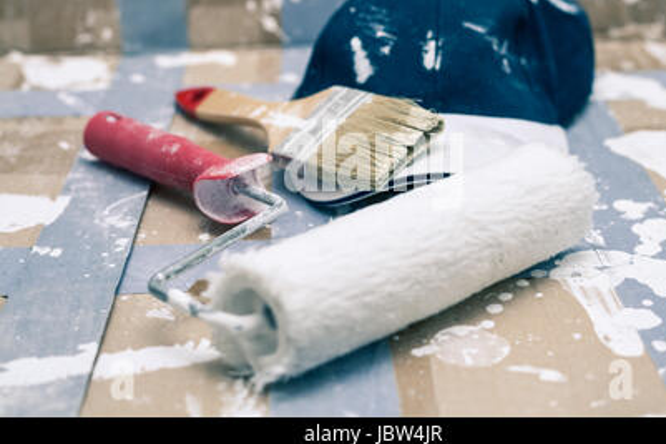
(1) Out of the paint roller at column 386, row 263 and the blue baseball cap at column 460, row 42, which one is the farther away?
Solution: The blue baseball cap
(2) Of the surface at column 399, row 19 and the surface at column 151, row 9, is the latter farther from the camera? Reply YES or NO.
Solution: YES
(3) Let me know whether the surface at column 87, row 223 is farther from the camera than 79in. Reply YES or NO.
Solution: NO
(4) How far into the scene is the roller handle at column 146, row 150, counting from the camera? Measure in inches.
Solution: 33.4in
(5) If you measured straight from the roller handle at column 146, row 150 to the paint roller at column 386, row 263 with a ruler, what would you get? Measure in inches.
Solution: 8.7in
